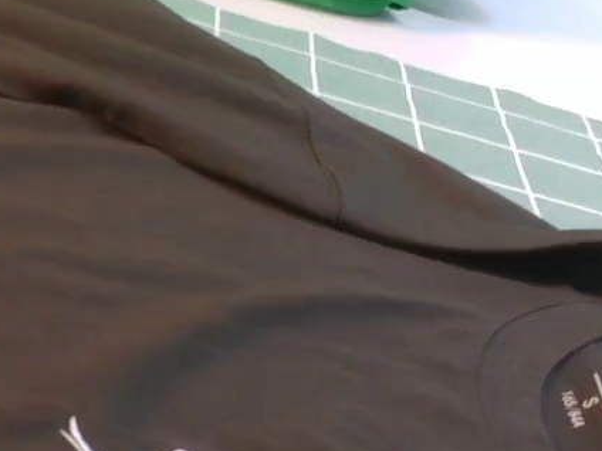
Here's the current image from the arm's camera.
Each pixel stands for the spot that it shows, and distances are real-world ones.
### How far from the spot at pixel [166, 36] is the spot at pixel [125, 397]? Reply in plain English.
The straight-line distance between the spot at pixel [125, 397] and the spot at pixel [166, 36] is 23.4 centimeters.

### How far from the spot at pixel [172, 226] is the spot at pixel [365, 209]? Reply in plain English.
The straight-line distance between the spot at pixel [365, 209] and the spot at pixel [172, 226] is 8.7 centimeters.

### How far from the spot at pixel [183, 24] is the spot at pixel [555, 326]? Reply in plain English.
The straight-line distance between the spot at pixel [555, 326] and the spot at pixel [183, 24] is 21.3 centimeters.

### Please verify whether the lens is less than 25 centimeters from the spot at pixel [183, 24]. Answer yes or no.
no

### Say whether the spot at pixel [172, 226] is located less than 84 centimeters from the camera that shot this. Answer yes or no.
yes

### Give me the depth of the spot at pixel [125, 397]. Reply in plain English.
Measured from the camera, the spot at pixel [125, 397] is 36.6 centimeters away.

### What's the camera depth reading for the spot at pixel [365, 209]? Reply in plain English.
The spot at pixel [365, 209] lies at roughly 50.5 centimeters from the camera.

